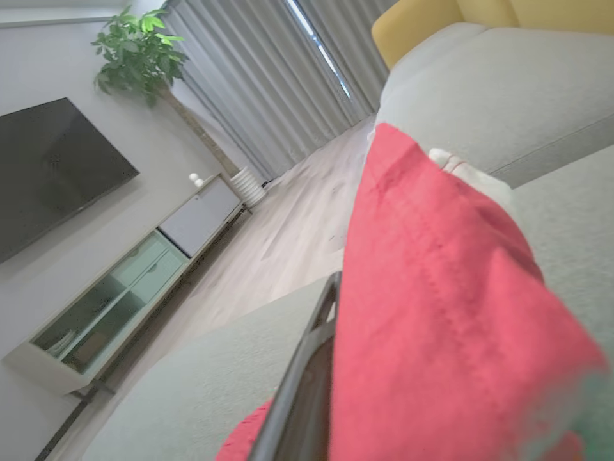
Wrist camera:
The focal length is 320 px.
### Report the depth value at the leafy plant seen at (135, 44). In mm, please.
In this image, the depth of the leafy plant seen at (135, 44) is roughly 2845 millimetres.

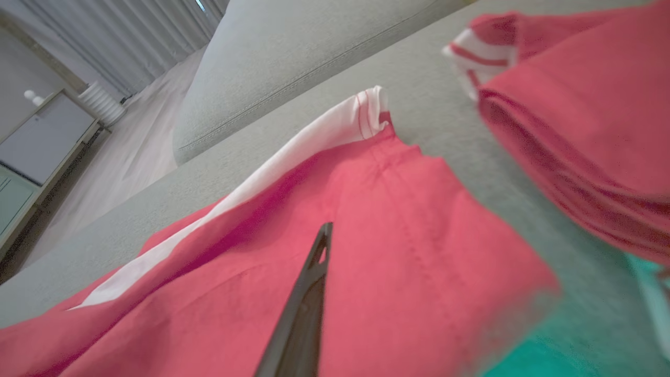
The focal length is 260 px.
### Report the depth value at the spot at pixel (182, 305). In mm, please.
In this image, the depth of the spot at pixel (182, 305) is roughly 103 millimetres.

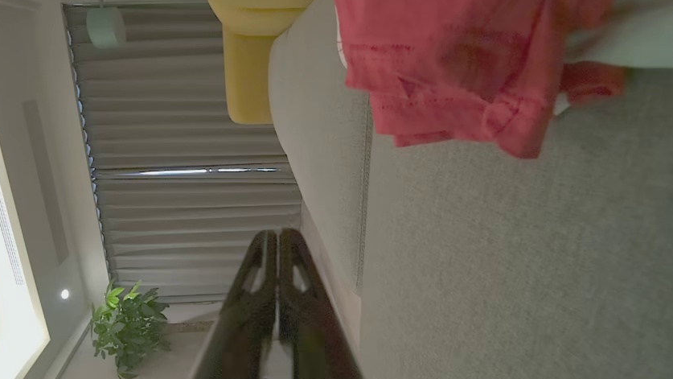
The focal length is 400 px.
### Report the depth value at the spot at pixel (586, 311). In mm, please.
In this image, the depth of the spot at pixel (586, 311) is roughly 153 millimetres.

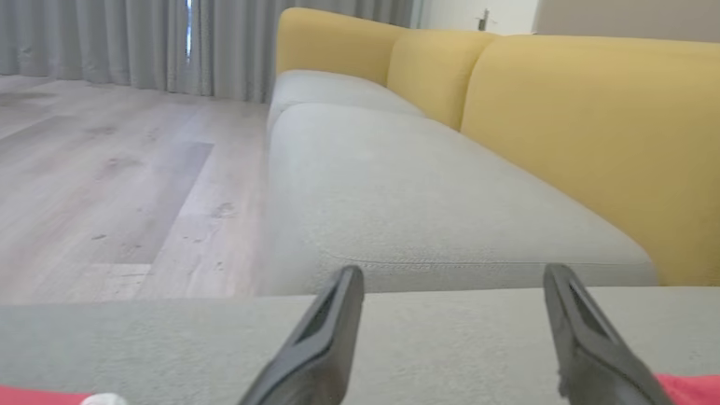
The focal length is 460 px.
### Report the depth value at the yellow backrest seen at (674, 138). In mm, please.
In this image, the depth of the yellow backrest seen at (674, 138) is roughly 684 millimetres.

